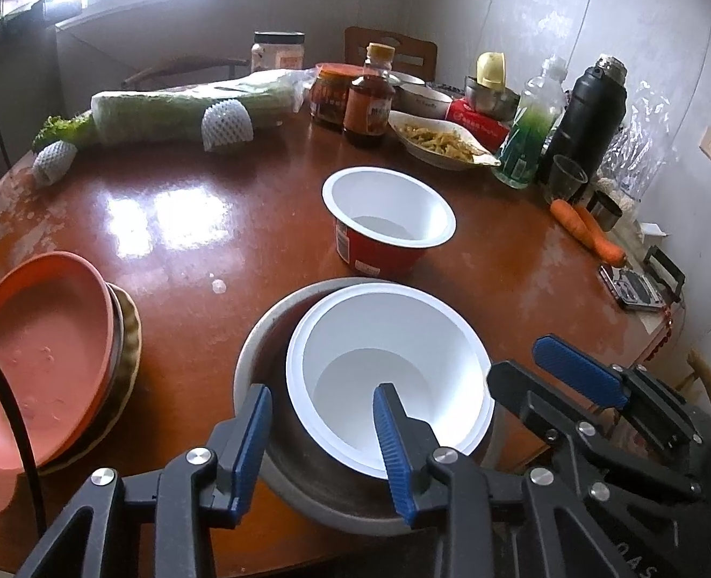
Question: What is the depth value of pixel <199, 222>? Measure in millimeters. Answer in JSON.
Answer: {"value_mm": 276}

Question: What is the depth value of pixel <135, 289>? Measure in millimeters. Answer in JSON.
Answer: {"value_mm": 214}

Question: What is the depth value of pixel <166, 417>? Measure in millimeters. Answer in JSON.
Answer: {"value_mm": 163}

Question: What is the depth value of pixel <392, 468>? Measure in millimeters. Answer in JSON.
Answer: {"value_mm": 82}

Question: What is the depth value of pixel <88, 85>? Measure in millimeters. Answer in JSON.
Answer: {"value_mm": 789}

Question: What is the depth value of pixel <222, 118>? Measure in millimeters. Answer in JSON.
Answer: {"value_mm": 319}

